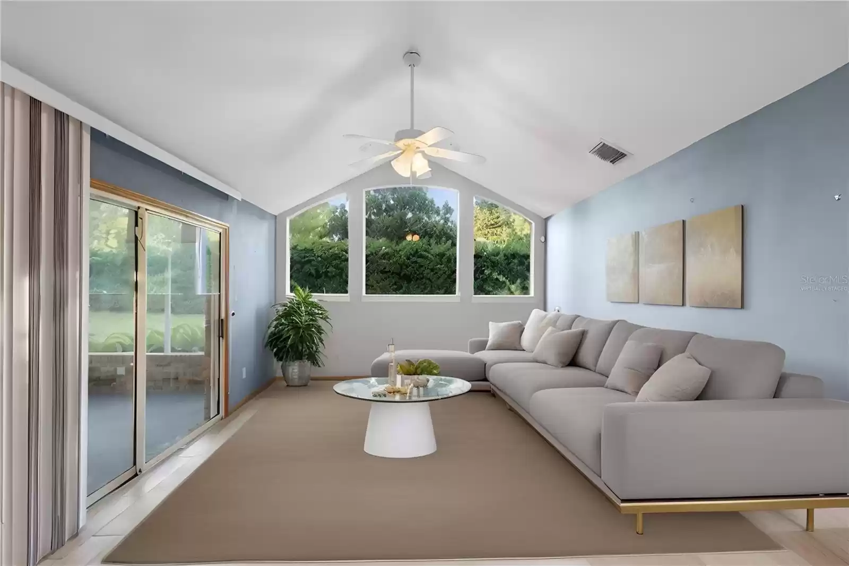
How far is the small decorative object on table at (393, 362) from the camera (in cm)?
430.9
